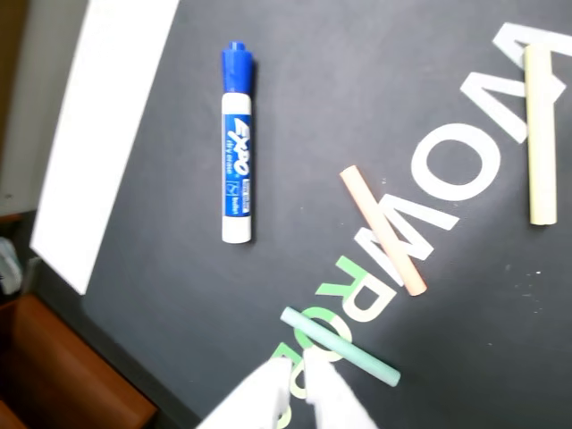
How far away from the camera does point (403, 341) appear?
0.193 meters

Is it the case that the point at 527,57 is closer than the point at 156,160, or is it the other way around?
the point at 527,57

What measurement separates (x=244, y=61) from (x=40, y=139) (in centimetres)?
30.6

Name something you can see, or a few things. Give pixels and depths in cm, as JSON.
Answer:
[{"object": "marker", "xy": [237, 147], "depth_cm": 18.9}]

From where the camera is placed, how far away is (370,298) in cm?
19.5

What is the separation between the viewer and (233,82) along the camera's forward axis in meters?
0.182

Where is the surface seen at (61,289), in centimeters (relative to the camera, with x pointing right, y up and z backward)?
(-98.3, -30.9, -136.9)

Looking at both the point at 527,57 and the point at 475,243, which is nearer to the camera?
the point at 527,57

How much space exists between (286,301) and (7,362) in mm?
2043

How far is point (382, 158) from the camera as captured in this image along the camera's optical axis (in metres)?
0.175

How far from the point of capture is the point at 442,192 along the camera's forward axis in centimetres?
16.8

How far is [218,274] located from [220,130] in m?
0.105

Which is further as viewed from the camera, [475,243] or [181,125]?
[181,125]

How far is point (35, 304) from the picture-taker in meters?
1.382

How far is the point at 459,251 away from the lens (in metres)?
0.171

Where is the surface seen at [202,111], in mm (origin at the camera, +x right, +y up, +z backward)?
(-56, 73, -212)

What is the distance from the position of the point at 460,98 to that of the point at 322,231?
10.3cm

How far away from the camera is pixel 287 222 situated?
205mm
